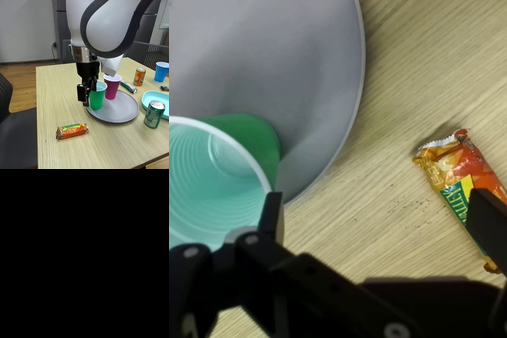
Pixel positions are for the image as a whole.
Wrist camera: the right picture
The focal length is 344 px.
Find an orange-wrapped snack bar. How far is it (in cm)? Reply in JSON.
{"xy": [482, 169], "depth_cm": 25.3}
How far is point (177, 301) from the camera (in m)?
0.088
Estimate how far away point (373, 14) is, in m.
0.248
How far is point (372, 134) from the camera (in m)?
0.272
